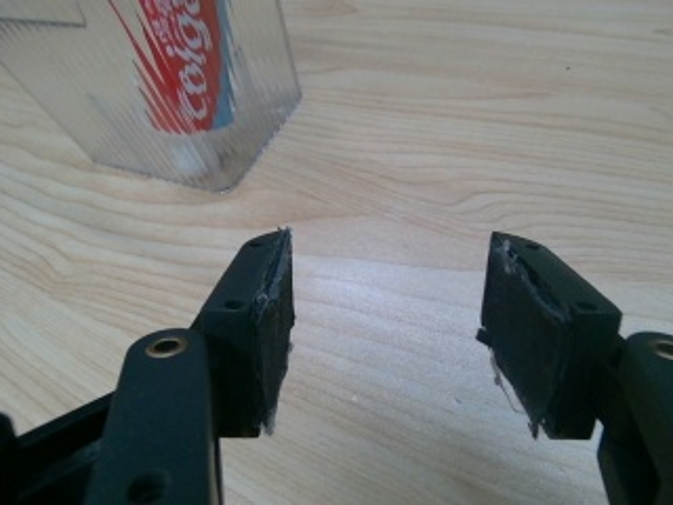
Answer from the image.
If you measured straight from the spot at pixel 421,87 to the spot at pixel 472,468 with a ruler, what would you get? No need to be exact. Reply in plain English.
Straight-line distance, the spot at pixel 421,87 to the spot at pixel 472,468: 183 mm.
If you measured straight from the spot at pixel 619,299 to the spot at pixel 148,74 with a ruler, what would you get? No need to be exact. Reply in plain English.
Straight-line distance, the spot at pixel 619,299 to the spot at pixel 148,74: 184 mm.
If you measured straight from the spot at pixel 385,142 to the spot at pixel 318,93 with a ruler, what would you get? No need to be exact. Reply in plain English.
Straight-line distance, the spot at pixel 385,142 to the spot at pixel 318,93: 59 mm.
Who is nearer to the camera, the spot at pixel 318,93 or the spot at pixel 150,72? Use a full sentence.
Between the spot at pixel 318,93 and the spot at pixel 150,72, the one more in the foreground is the spot at pixel 150,72.
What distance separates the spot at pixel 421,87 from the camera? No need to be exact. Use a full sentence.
Measured from the camera, the spot at pixel 421,87 is 238 mm away.
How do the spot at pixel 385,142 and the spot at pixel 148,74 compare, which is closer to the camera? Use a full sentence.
Of the spot at pixel 385,142 and the spot at pixel 148,74, the camera is closer to the spot at pixel 148,74.
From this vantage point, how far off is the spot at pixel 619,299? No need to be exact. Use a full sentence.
In this image, the depth of the spot at pixel 619,299 is roughly 151 mm.
